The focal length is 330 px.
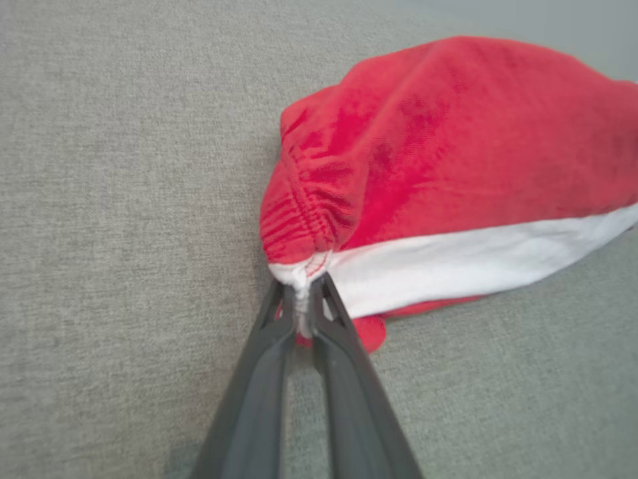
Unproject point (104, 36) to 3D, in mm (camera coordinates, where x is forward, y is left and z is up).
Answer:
(168, 113, 107)

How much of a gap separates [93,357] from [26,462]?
30 mm

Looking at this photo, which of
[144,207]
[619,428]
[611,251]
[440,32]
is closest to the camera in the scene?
[144,207]

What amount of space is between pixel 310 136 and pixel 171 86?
3.68 inches

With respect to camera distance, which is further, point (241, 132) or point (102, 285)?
point (241, 132)

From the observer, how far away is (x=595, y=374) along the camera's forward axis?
0.515 ft

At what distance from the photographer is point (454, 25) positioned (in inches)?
13.74

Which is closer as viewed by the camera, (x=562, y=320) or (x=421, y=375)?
(x=421, y=375)

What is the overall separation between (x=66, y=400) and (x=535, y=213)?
182mm

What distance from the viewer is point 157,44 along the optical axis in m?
0.17

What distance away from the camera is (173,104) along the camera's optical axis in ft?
0.50

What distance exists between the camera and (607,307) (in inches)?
7.15

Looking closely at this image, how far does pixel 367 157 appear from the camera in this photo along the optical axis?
0.11 metres

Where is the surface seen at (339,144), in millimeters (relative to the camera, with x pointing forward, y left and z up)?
(113, -7, 32)

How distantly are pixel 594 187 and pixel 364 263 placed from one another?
11.4 centimetres

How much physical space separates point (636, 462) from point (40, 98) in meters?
0.32

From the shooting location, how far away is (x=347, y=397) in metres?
0.06

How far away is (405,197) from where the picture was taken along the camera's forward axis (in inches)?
4.68

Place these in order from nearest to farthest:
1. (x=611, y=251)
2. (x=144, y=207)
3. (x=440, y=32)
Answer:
(x=144, y=207)
(x=611, y=251)
(x=440, y=32)

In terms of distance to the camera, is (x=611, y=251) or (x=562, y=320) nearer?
(x=562, y=320)

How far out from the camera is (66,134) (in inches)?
5.05

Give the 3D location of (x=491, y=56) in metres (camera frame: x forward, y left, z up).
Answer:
(0.130, -0.068, 0.072)

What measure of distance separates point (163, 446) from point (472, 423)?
114 millimetres
